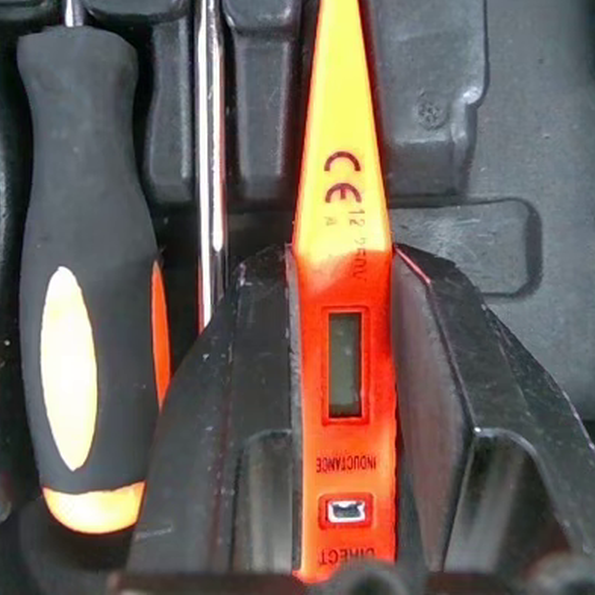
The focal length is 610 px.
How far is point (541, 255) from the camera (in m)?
0.112
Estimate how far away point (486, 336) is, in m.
0.071
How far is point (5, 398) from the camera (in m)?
0.101
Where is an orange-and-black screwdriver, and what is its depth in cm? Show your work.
Pixel: (341, 246)
Edges: (296, 225), (389, 223)
Span in pixels = sqrt((389 - 296)^2 + (225 - 223)^2) = 93 px
Physical span: about 1.4 cm
Distance from the camera = focal length * physical span / span in pixels = 610 * 1.4 / 93 = 9.2 cm
